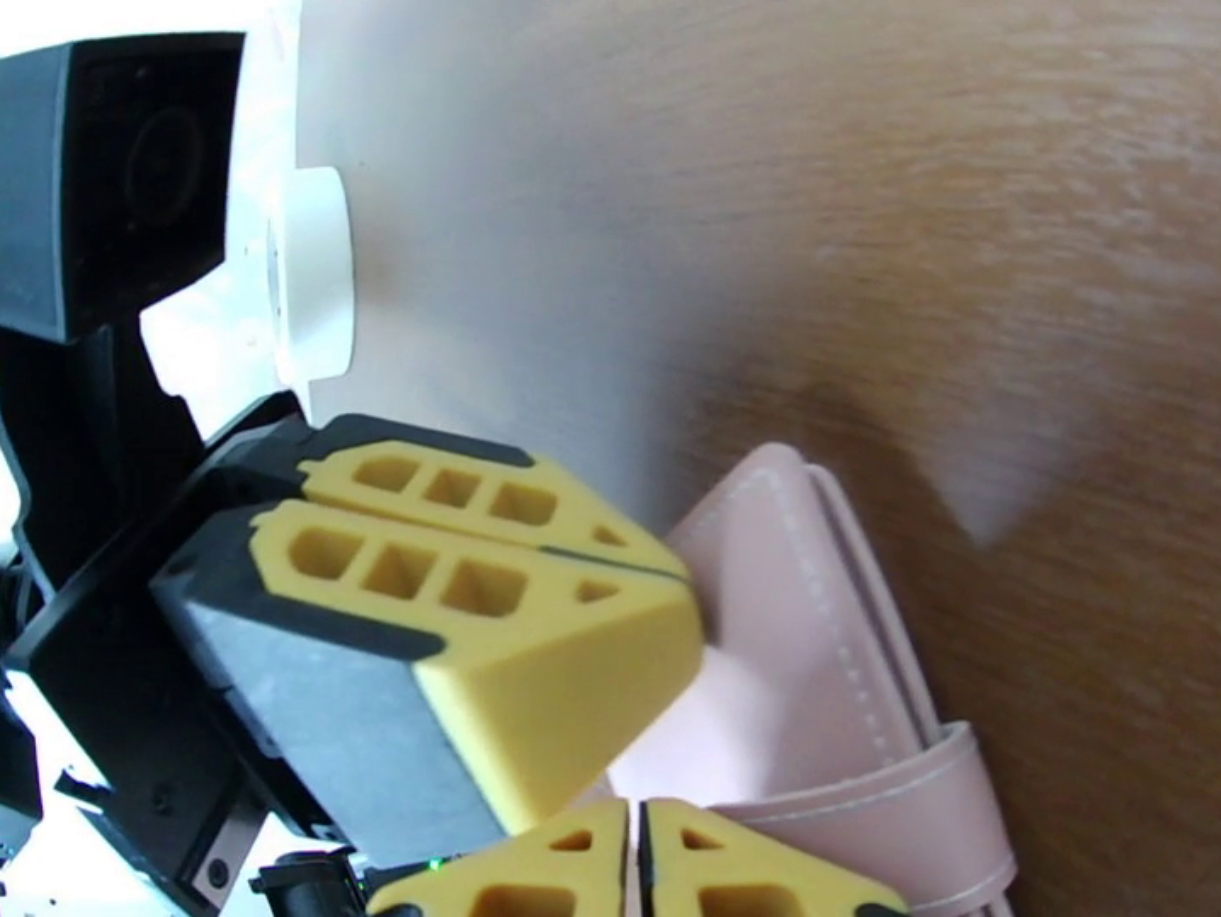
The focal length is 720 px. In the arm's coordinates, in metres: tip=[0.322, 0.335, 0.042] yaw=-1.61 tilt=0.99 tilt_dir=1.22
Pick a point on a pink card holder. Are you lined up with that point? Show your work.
Pink card holder: at (806, 732)
Spot straight below the gripper: (753, 769)
Offset right in the image ≈ 0.011 m
Offset up in the image ≈ 0.012 m
Image right, in the arm's axes = (cos(yaw), sin(yaw)) = (cos(-1.61), sin(-1.61)) = (-0.039, -0.999)
Image up, in the arm's axes = (-sin(yaw), cos(yaw)) = (0.999, -0.039)
Move = offset right × image right + offset up × image up = 0.011 × (-0.039, -0.999) + 0.012 × (0.999, -0.039) = (0.012, -0.011) m
Target = tip + move = (0.322, 0.335) + (0.012, -0.011) = (0.334, 0.324) m
Distance to move = √(0.012² + (-0.011)²) = 0.016 m
Lined up (within 0.02 m)? 0.016 < 0.02, so yes
